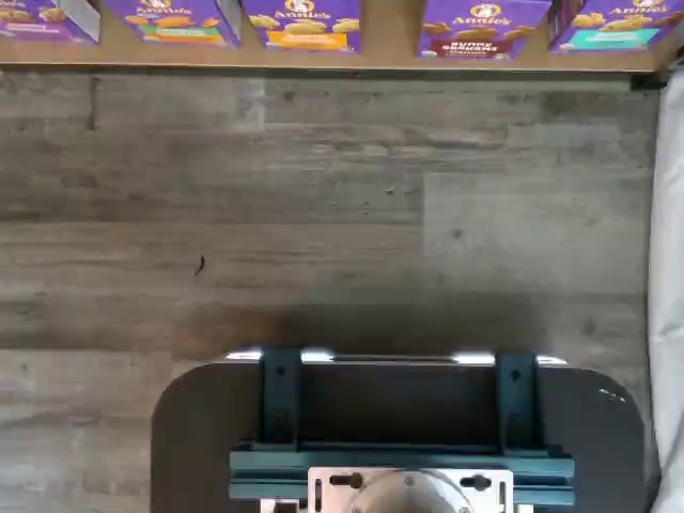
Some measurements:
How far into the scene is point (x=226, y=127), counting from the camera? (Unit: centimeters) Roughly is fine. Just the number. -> 100
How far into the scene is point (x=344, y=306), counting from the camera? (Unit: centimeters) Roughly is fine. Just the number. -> 100
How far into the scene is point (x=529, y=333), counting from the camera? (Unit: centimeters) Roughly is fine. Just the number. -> 100
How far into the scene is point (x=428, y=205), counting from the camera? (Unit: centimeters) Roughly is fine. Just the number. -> 100
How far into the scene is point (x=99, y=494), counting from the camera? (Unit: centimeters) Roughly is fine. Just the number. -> 101
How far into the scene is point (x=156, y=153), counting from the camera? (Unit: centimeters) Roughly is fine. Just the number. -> 101
